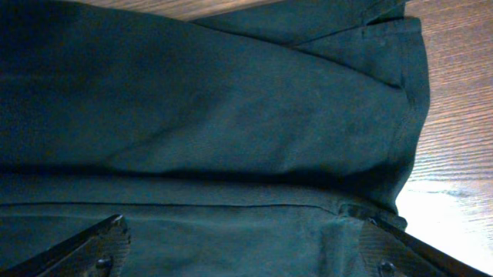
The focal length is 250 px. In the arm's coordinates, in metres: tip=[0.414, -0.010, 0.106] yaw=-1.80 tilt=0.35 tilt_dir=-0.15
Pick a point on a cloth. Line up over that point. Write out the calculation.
Cloth: pixel (264, 98)
Spot straight below the gripper: (249, 169)
Error right in the image ≈ 0.012 m
Error up in the image ≈ 0.058 m
Image right, in the arm's axes = (cos(yaw), sin(yaw)) = (cos(-1.80), sin(-1.80)) = (-0.227, -0.974)
Image up, in the arm's axes = (-sin(yaw), cos(yaw)) = (0.974, -0.227)
Move = error right · image right + error up · image up = 0.012 · (-0.227, -0.974) + 0.058 · (0.974, -0.227) = (0.054, -0.025) m
Target = tip + move = (0.414, -0.010) + (0.054, -0.025) = (0.468, -0.035) m
Length of the move = √(0.054² + (-0.025)²) = 0.060 m
Lined up before the move (within 0.02 m)? 0.060 ≥ 0.02, so no
